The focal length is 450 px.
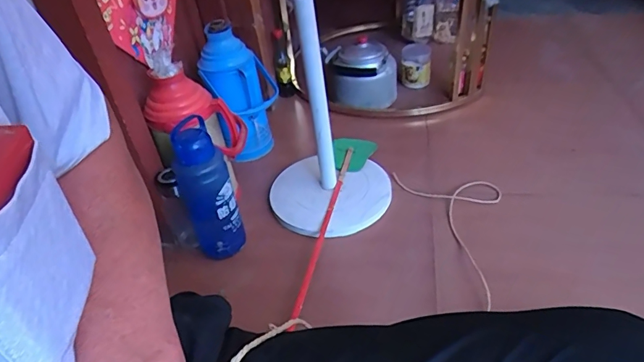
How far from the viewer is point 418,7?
5.373ft

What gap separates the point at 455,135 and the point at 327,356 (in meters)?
0.981

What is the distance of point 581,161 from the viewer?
42.51 inches

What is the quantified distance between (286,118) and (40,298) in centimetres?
126.9

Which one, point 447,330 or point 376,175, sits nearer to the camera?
point 447,330

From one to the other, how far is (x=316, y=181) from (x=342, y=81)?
1.303 feet

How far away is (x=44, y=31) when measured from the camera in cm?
31.1

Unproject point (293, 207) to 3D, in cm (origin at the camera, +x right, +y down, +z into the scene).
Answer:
(-6.9, 6.4, 108.2)

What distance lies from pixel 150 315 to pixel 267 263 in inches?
28.67

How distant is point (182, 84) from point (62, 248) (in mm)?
792

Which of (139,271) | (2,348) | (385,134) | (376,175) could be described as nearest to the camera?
(2,348)

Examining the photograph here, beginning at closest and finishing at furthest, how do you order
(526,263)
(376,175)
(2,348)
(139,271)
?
(2,348)
(139,271)
(526,263)
(376,175)

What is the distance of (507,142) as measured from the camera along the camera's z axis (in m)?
1.147

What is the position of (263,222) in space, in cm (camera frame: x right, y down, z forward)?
(-14.4, 10.3, 109.9)

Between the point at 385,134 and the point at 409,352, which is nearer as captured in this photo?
the point at 409,352

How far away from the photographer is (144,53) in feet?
3.291

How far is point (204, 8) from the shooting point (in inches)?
48.15

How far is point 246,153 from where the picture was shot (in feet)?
4.155

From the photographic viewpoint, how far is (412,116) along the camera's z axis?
136.9 centimetres

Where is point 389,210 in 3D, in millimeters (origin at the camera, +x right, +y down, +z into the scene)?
(165, 72, 1083)

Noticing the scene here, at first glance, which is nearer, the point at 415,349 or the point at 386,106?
the point at 415,349

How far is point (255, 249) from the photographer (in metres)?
1.036

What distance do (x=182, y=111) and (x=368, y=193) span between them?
0.461 meters
